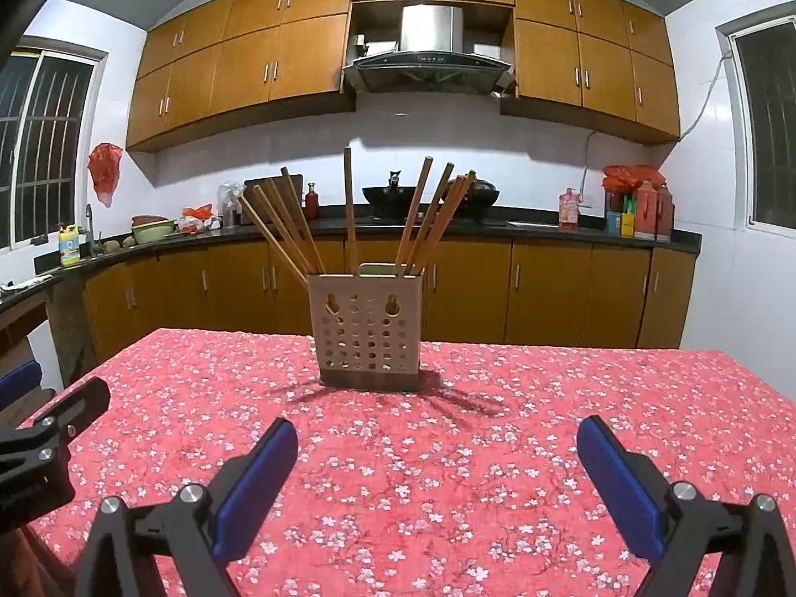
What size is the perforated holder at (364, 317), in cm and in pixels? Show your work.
Physical size: about 15.7 cm
Edge pixels: (364, 264), (364, 389)
Size in pixels = 389 - 264 = 125 px
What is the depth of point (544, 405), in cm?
38.7
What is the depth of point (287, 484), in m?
0.25
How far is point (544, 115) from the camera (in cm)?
170.5
